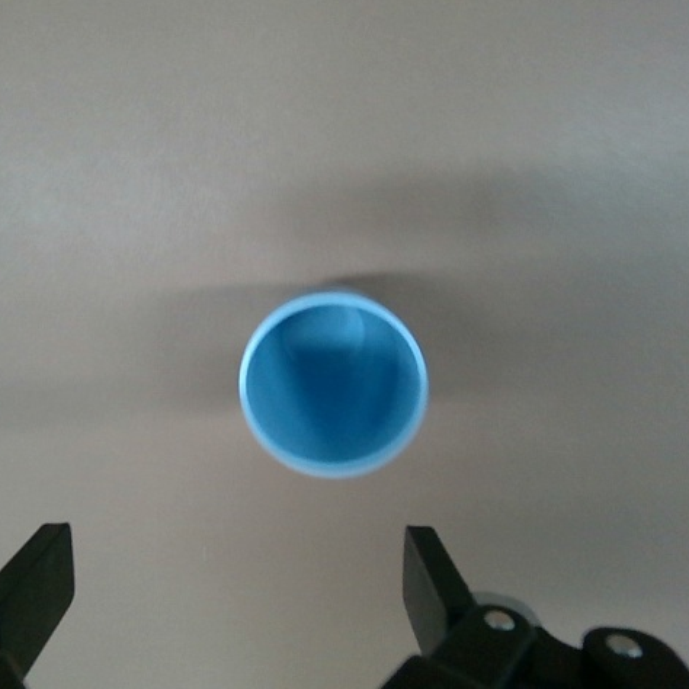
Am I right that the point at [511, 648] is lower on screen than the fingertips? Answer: Yes.
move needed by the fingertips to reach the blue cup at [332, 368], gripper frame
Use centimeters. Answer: Estimate: 4.4 centimetres right, 3.5 centimetres up and 16.8 centimetres forward.
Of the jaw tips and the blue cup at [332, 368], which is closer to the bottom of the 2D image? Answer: The jaw tips are nearer the bottom of the 2D image than the blue cup at [332, 368].
